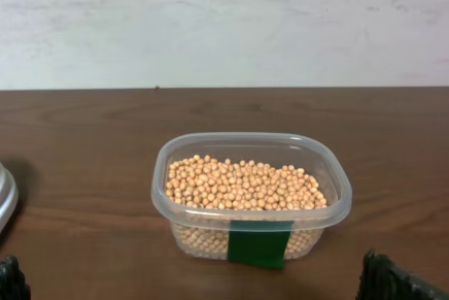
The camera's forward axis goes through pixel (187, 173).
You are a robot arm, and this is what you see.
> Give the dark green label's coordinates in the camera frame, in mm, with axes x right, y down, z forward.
(58, 60, 275)
